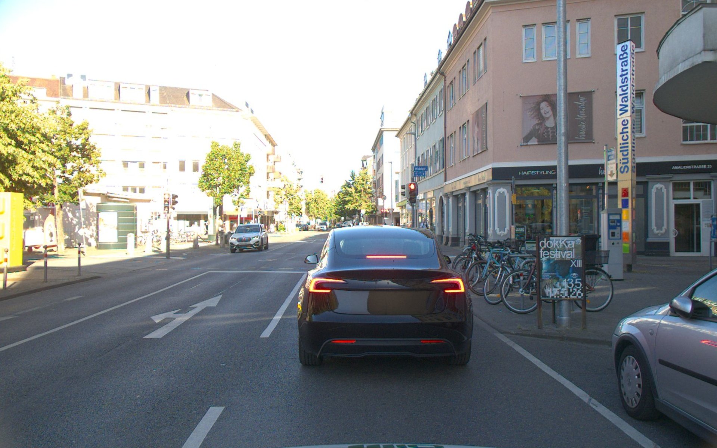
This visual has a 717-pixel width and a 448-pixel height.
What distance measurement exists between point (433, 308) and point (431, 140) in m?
41.2

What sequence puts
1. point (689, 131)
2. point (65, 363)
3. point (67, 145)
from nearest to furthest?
1. point (65, 363)
2. point (689, 131)
3. point (67, 145)

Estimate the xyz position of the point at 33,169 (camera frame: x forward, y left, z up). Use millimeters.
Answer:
(20345, 11155, 1637)

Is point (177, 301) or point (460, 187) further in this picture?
point (460, 187)

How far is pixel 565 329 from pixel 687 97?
19.4 feet

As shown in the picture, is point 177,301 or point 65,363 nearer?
point 65,363

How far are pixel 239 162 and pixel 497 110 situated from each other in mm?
30977

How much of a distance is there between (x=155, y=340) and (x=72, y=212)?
3648cm

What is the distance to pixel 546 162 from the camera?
1047 inches

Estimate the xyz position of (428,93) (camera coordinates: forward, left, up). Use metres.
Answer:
(45.87, -4.85, 9.17)

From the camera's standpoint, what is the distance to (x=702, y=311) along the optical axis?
4.02 meters

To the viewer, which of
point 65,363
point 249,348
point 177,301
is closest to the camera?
point 65,363

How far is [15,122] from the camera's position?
20.8m

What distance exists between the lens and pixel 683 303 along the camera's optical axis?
4151mm

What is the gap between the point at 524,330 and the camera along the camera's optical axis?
8.44 m

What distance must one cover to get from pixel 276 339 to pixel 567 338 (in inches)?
151

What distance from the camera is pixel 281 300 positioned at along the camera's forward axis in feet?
38.8

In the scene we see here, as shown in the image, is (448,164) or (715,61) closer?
(715,61)

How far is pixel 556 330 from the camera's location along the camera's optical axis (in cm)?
825

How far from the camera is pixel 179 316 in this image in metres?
9.92

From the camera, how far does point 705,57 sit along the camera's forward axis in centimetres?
875

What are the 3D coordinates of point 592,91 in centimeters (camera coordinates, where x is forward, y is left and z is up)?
(2606, -988, 532)

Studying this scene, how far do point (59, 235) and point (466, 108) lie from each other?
76.7ft
